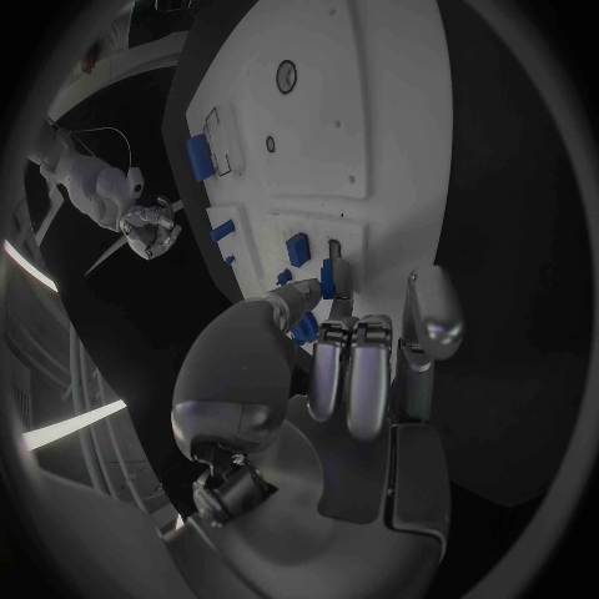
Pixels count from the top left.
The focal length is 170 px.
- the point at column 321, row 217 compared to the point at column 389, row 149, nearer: The point at column 389, row 149.
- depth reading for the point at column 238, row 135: 0.155 m.
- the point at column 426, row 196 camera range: 0.076 m.
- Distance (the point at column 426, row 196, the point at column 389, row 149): 0.031 m.
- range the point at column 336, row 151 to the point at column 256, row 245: 0.181 m.
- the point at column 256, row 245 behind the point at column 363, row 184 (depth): 0.157 m.
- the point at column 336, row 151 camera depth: 0.094 m.
